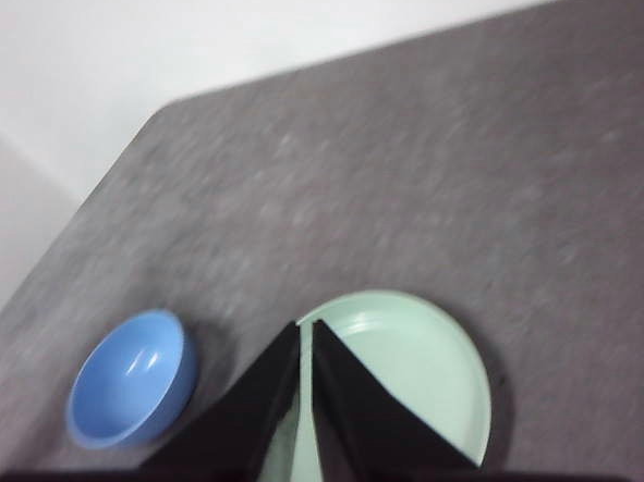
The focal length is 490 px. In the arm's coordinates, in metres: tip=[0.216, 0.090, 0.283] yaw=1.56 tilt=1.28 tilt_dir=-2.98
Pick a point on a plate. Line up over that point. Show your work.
Plate: at (415, 367)
Spot straight below the gripper: below the picture
Offset right in the picture ≈ -0.044 m
Offset up in the picture ≈ 0.145 m
Picture right, in the arm's axes = (cos(yaw), sin(yaw)) = (cos(1.56), sin(1.56)) = (0.011, 1.000)
Picture up, in the arm's axes = (-sin(yaw), cos(yaw)) = (-1.000, 0.011)
Move = offset right · picture right + offset up · picture up = -0.044 · (0.011, 1.000) + 0.145 · (-1.000, 0.011) = (-0.145, -0.042) m
Target = tip + move = (0.216, 0.090) + (-0.145, -0.042) = (0.071, 0.048) m
Length of the move = √((-0.145)² + (-0.042)²) = 0.151 m
Lined up before moving (within 0.02 m)? 0.151 ≥ 0.02, so no
